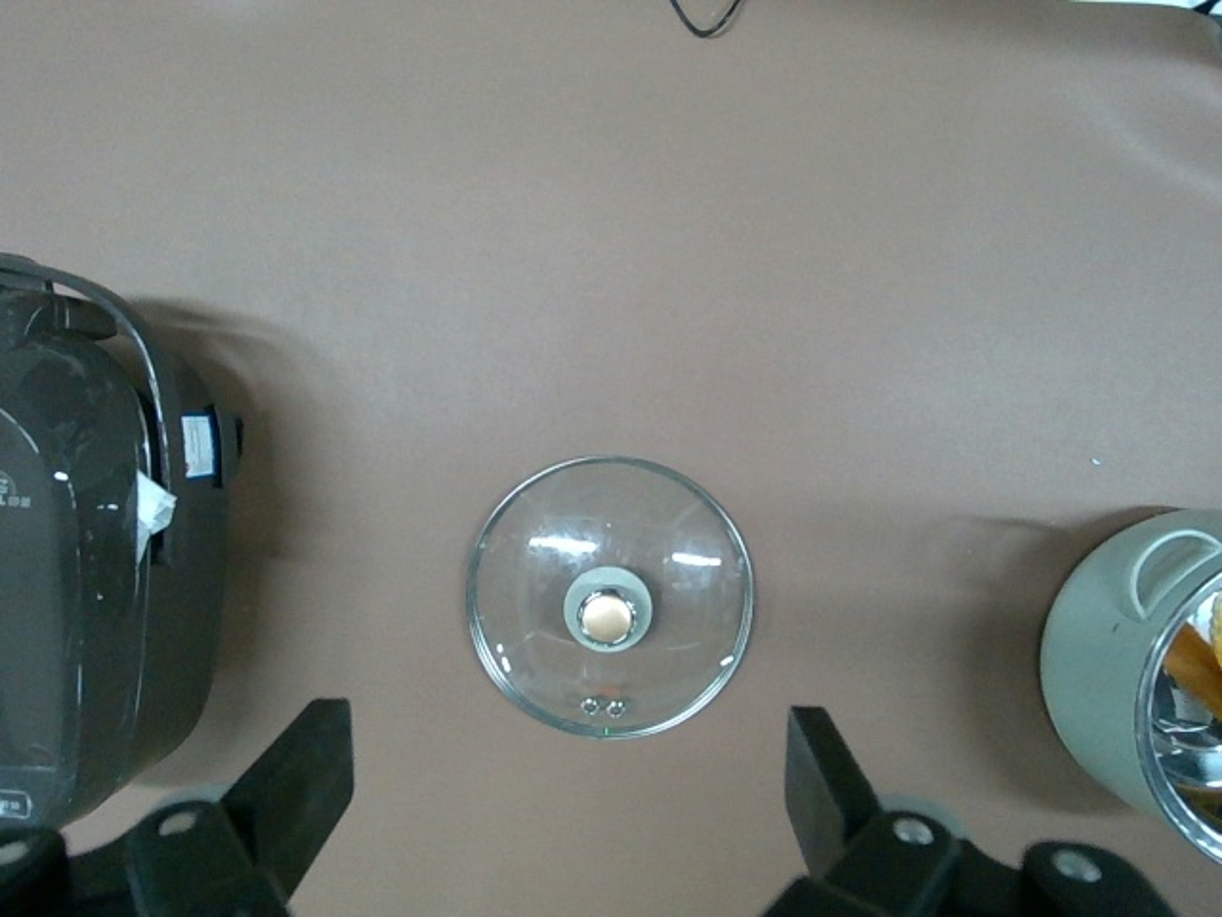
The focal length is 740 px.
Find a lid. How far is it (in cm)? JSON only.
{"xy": [608, 581], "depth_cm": 58.9}
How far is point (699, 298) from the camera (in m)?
0.608
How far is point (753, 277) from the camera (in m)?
0.606
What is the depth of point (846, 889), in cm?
8.8
